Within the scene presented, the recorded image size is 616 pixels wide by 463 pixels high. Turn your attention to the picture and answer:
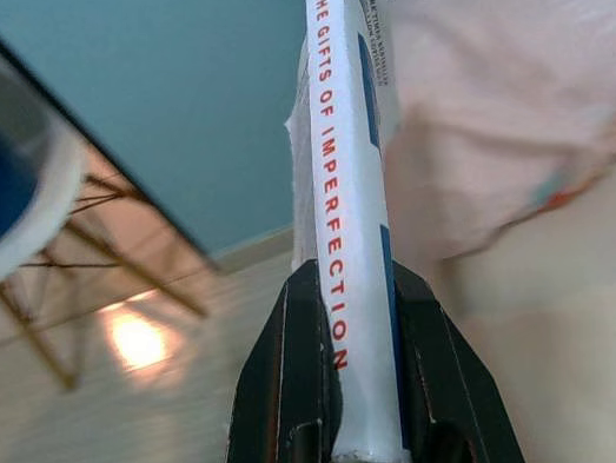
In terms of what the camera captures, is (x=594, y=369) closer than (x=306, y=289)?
No

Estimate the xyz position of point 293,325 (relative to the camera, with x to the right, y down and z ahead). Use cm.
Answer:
(-0.2, 1.5, 7.9)

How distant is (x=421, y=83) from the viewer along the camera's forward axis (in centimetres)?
34.0

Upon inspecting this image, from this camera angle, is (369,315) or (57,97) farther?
(57,97)

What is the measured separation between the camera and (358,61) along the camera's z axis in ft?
0.386

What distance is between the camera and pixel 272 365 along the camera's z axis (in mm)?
73

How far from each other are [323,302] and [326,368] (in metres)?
0.014

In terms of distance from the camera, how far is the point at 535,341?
326 mm

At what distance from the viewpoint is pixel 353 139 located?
99 millimetres

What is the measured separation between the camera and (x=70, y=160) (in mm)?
849

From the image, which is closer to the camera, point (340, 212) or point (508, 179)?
point (340, 212)

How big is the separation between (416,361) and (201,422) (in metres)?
0.936

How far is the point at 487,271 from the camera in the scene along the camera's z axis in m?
0.369

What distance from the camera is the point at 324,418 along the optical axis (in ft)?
0.217

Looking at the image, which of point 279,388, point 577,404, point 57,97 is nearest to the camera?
point 279,388

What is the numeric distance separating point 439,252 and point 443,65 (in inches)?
5.38

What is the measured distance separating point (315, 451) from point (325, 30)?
10.2 centimetres

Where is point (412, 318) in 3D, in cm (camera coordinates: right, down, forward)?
(1.8, 1.5, 8.1)

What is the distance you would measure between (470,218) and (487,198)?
1.8 centimetres

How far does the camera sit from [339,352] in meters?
0.078

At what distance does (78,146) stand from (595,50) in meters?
0.839

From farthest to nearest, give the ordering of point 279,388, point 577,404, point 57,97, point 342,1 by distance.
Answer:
point 57,97 > point 577,404 > point 342,1 > point 279,388

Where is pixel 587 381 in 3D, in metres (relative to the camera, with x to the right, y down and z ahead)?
(0.177, 0.094, 0.300)
